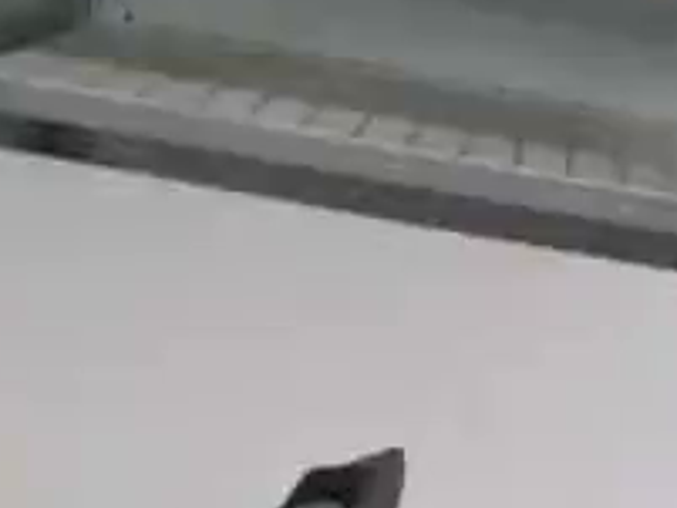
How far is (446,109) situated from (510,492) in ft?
3.192

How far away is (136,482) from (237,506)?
1.48 inches

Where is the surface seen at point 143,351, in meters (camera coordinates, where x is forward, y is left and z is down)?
(0.524, 0.083, 0.043)

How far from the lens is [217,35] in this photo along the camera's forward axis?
5.059 ft

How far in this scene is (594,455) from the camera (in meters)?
0.472

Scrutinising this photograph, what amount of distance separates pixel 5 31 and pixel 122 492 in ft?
3.549

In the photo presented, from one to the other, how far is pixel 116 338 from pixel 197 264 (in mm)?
111

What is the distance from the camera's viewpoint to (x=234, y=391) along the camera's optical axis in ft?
1.633

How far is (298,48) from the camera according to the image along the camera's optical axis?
5.016ft

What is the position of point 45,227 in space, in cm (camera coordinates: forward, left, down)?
(65.8, 15.6, -1.6)

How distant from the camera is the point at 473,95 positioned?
1.439m

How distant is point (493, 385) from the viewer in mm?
527

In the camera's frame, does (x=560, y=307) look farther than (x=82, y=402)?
Yes

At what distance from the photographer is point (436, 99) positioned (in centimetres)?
139.5

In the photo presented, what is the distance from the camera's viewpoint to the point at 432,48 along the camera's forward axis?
4.917 ft

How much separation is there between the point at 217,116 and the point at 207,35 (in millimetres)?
376

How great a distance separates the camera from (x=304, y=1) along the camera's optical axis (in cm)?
150.8

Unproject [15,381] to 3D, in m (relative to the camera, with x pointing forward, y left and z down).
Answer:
(0.485, 0.126, 0.051)

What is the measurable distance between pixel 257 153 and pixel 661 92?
59.7 cm
